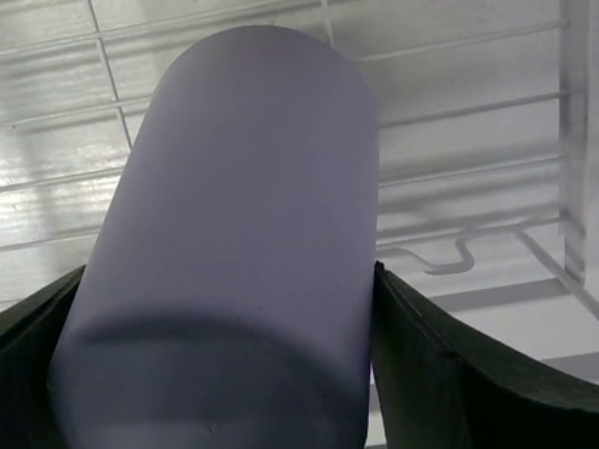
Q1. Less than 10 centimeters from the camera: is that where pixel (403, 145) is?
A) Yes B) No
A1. B)

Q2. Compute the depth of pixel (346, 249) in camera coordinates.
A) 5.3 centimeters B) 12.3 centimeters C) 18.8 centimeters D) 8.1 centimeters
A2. B)

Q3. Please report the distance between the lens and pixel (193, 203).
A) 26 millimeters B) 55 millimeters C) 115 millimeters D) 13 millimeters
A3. C)

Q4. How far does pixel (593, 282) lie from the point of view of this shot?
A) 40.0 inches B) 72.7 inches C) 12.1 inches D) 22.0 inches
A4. C)

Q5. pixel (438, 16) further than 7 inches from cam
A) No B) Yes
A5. B)

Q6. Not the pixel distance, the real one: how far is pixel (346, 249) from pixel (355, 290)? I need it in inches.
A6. 0.4 inches.

